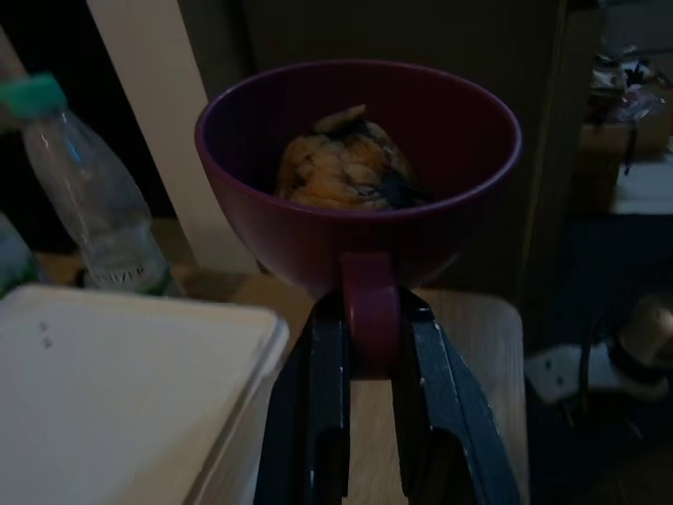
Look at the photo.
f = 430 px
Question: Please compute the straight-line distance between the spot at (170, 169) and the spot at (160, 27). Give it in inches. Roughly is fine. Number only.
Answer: 10

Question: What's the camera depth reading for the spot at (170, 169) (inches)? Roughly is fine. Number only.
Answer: 32

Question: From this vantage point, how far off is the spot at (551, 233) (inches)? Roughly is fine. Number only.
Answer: 31

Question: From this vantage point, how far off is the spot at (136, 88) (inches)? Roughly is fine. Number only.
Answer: 28

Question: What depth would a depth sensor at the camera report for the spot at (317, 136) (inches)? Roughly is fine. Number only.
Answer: 6

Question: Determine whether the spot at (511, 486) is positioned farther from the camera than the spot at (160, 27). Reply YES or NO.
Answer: NO

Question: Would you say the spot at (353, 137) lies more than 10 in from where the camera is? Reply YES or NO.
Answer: NO

